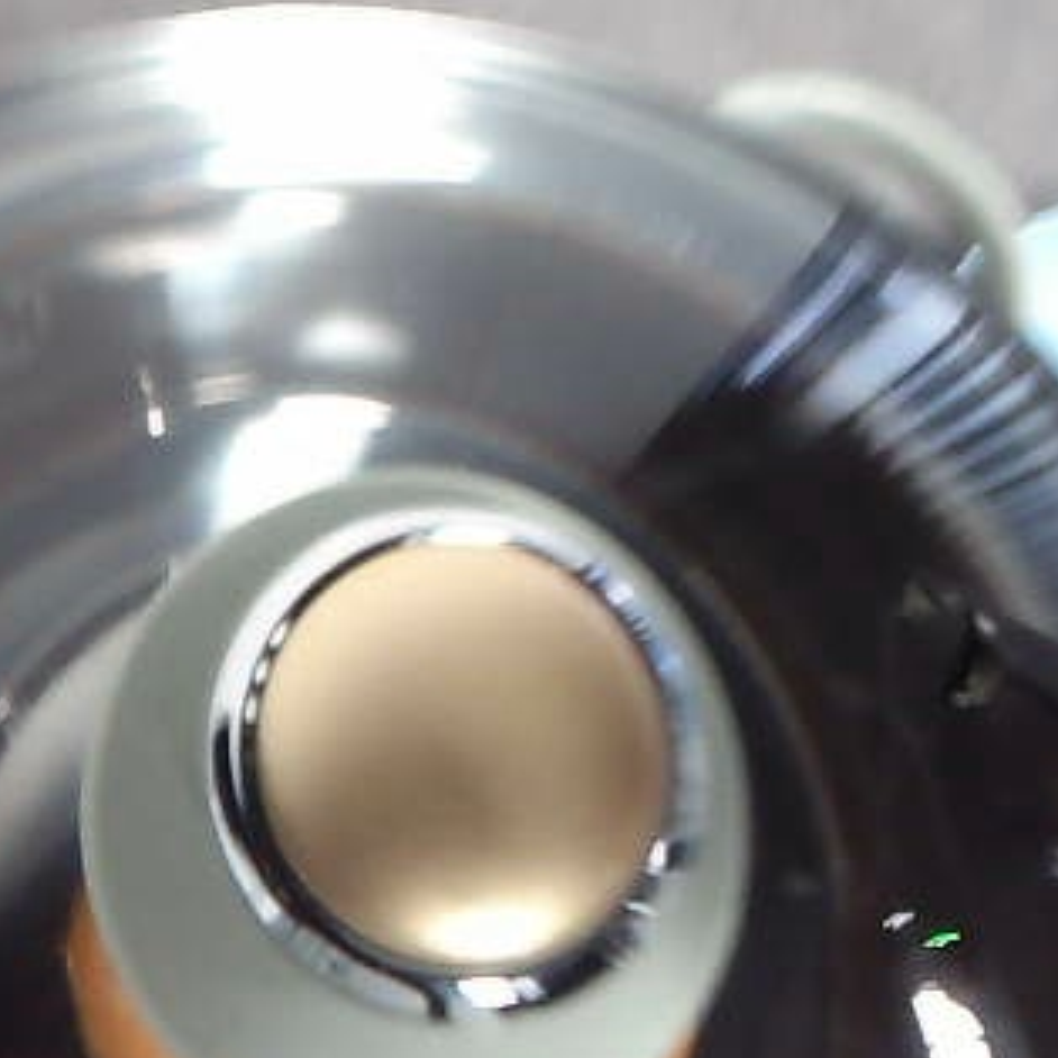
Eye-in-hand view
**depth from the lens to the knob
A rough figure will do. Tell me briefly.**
Estimated at 14cm.

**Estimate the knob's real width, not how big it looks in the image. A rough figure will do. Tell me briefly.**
Around 4cm, I'd say.

